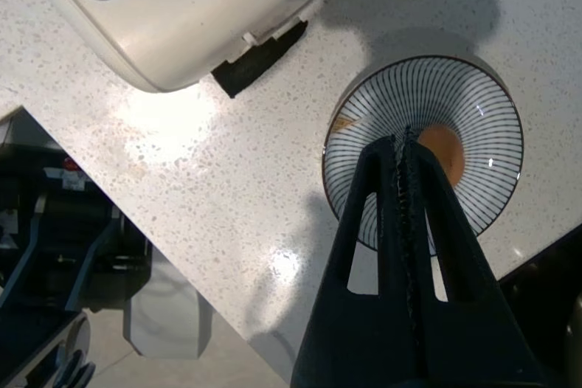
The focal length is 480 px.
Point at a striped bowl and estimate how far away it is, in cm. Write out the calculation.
Pixel: (467, 97)
Edges: (327, 129), (523, 152)
Apparent size = √((523 − 327)² + (152 − 129)²) = 197 px
Actual size ≈ 17.6 cm
Distance from the camera = focal length × actual size / apparent size = 480 × 17.6 / 197 = 42.9 cm
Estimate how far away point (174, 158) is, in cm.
39.7
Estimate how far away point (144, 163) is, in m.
0.394
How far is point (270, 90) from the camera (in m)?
0.387
